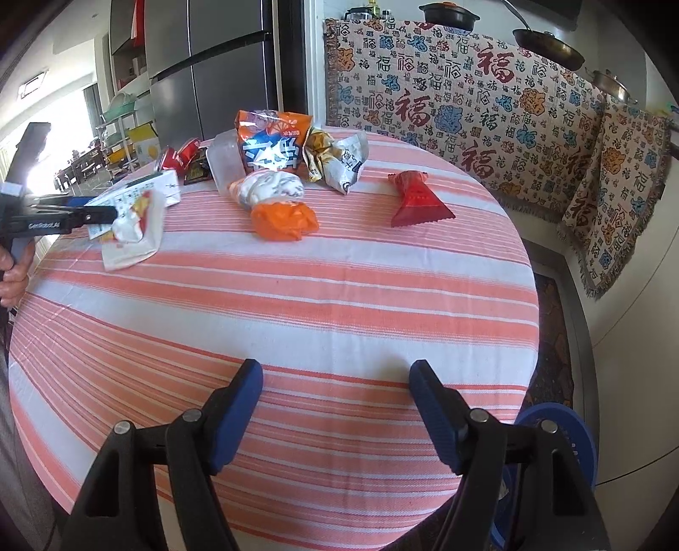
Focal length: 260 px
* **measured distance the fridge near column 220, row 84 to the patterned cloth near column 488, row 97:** 101 cm
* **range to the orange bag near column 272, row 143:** 24 cm
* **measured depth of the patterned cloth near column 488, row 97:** 53 cm
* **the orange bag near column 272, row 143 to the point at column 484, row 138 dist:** 76 cm
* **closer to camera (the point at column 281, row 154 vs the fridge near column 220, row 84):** the point at column 281, row 154
